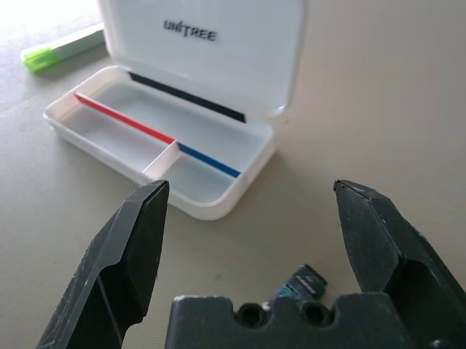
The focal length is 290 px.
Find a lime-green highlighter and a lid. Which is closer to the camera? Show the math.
Lime-green highlighter: at (39, 57), depth ≈ 33.7 cm
Lid: at (253, 40), depth ≈ 18.5 cm
Comparison: 18.5 < 33.7
Answer: lid
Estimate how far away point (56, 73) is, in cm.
33.3
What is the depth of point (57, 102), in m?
0.274
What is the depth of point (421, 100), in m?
0.234
